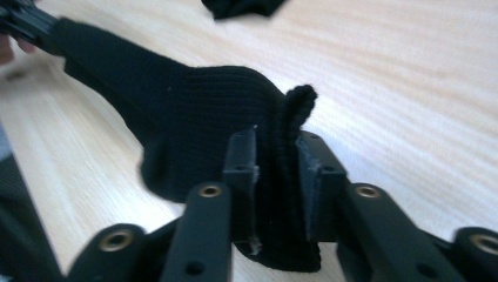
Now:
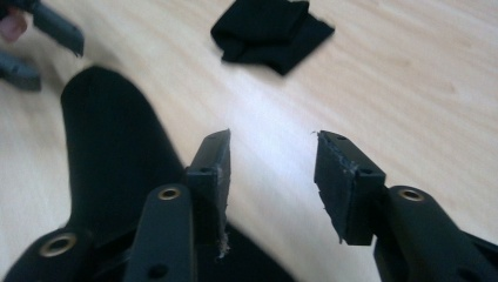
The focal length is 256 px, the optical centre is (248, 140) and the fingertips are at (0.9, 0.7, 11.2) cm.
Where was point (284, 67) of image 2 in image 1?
[268, 8]
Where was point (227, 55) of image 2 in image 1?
[217, 14]
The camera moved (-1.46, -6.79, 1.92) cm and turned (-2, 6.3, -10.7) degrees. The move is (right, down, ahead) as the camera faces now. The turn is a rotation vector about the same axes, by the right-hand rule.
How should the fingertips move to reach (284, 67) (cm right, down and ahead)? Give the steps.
Same point in image 1: (268, 8)
Lens distortion: small
With the camera's turn undone = (268, 8) rotated by (2, -6.3, 10.7) degrees = (265, 1)
Shift in y = 1 - 67 = -66 px
Pixels from centre = 1 - 140 = -139 px
Depth = (focal length * move down - pixels from centre * move ahead) / shift = (256 * (-6.79) - (-139) * 1.92) / (-66) = (-1738.24 - (-266.88)) / (-66) = -1471.36 / (-66) = 22.3 cm
Right of the camera = (x - centre x) * depth / focal length = (284 - 248) * 22.3 / 256 = 3.1 cm
Down from the camera = (y - centre y) * depth / focal length = (67 - 140) * 22.3 / 256 = -6.4 cm
Offset = (right, down, depth) - fingertips = (3.1, -6.4, 22.3) - (0.9, 0.7, 11.2) = (2.2, -7.1, 11.1) cm
Between the fingers? no
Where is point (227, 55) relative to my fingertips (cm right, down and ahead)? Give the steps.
Same point in image 1: (217, 14)
Lens distortion: small
With the camera's turn undone = (217, 14) rotated by (2, -6.3, 10.7) degrees = (213, -6)
Shift in y = -6 - 55 = -61 px
Pixels from centre = -6 - 140 = -146 px
Depth = (focal length * move down - pixels from centre * move ahead) / shift = (256 * (-6.79) - (-146) * 1.92) / (-61) = (-1738.24 - (-280.32)) / (-61) = -1457.92 / (-61) = 23.9 cm
Right of the camera = (x - centre x) * depth / focal length = (227 - 248) * 23.9 / 256 = -2.0 cm
Down from the camera = (y - centre y) * depth / focal length = (55 - 140) * 23.9 / 256 = -7.9 cm
Offset = (right, down, depth) - fingertips = (-2.0, -7.9, 23.9) - (0.9, 0.7, 11.2) = (-2.9, -8.6, 12.7) cm
Between the fingers? no
